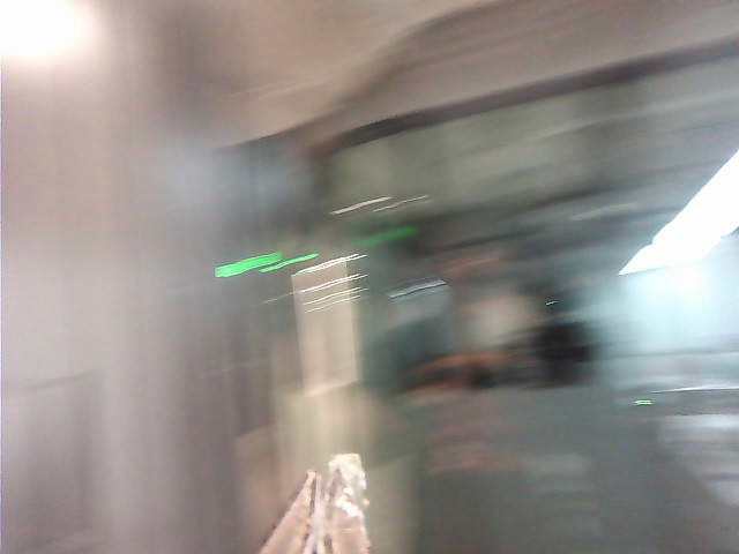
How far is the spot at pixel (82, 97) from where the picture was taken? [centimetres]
Approx. 35.4 centimetres.
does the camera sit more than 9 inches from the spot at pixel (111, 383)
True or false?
True.
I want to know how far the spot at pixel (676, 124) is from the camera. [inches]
Approx. 24.4 inches.
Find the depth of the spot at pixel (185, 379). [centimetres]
Approx. 32.7 centimetres.
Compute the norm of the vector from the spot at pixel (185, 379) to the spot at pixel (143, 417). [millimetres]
Approx. 32 millimetres.
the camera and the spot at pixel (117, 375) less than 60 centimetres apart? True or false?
True.
